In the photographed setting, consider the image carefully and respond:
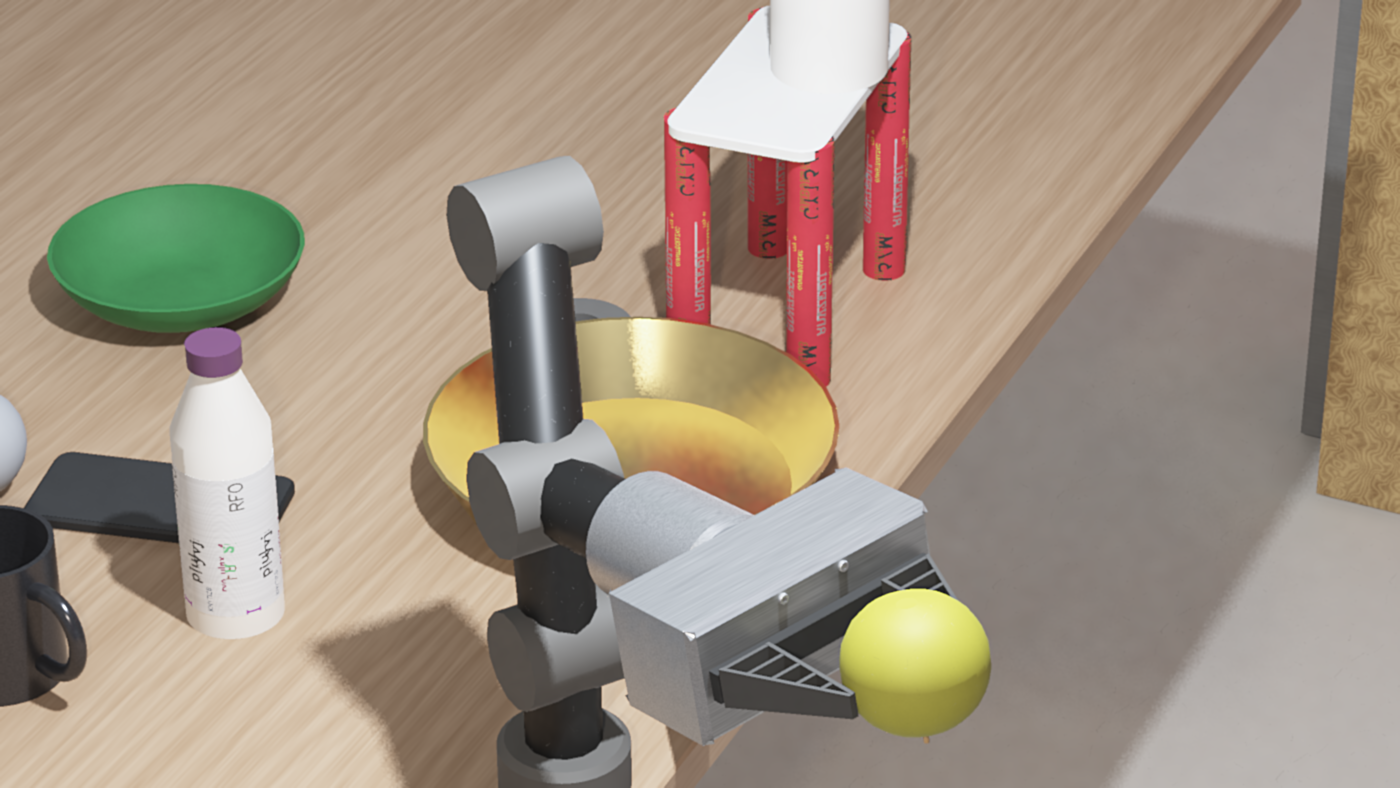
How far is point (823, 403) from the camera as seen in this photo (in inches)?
89.40

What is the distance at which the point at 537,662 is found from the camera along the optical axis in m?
1.948

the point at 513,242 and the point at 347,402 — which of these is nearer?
the point at 513,242

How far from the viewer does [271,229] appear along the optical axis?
8.139 feet

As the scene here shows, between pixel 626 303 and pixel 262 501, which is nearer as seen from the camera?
pixel 262 501

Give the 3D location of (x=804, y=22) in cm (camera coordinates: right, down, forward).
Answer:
(6.2, -22.0, 230.9)

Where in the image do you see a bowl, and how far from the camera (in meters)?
(176,256), 2.492 meters

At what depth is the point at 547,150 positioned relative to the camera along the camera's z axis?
2.619 m

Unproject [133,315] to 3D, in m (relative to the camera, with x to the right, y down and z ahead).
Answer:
(-0.345, -0.048, 2.375)

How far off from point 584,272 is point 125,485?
1.194 feet

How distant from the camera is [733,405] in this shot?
7.642ft

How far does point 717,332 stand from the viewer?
233.6 cm

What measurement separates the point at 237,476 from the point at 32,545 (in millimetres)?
122

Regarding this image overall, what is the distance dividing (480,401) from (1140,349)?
172.5 centimetres

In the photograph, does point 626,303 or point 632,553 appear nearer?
point 632,553

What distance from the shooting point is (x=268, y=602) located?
214.6cm

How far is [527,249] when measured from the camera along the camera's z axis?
185.1cm

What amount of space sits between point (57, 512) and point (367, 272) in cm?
32.5
